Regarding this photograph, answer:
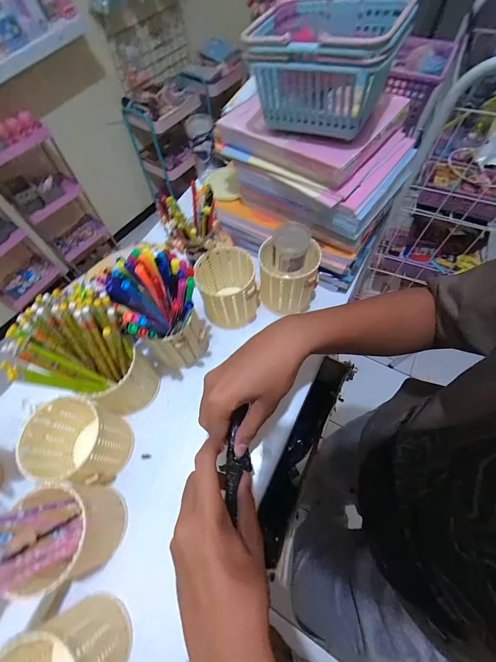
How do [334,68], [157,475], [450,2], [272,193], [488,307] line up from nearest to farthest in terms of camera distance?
[334,68] → [488,307] → [157,475] → [272,193] → [450,2]

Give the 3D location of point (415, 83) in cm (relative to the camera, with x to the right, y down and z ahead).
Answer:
(24.3, -36.0, 41.7)

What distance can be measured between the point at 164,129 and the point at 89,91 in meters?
0.378

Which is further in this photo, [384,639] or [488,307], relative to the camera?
[384,639]

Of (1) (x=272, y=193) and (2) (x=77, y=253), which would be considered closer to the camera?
(1) (x=272, y=193)

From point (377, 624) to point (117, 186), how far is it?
2.055 meters

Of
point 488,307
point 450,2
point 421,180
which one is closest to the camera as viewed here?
point 488,307

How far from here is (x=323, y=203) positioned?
0.376 meters

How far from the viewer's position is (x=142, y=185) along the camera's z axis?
1.776 metres

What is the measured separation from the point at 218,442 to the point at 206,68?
2.054m

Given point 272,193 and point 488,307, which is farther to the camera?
point 272,193

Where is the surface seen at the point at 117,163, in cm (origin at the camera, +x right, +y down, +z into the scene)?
(-73.7, -94.5, 160.5)

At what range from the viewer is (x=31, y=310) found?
0.285 metres

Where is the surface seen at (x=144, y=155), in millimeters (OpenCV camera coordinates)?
(-607, -1026, 1666)

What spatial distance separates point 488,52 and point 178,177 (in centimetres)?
145.1

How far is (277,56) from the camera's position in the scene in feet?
0.962

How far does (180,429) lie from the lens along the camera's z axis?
404 mm

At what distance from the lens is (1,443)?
425mm

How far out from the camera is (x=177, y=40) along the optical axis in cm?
146.0

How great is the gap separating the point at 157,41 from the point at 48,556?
202.6 centimetres

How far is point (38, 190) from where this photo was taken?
1308 millimetres

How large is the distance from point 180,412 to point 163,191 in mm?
1784

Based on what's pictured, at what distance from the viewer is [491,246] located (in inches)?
36.78
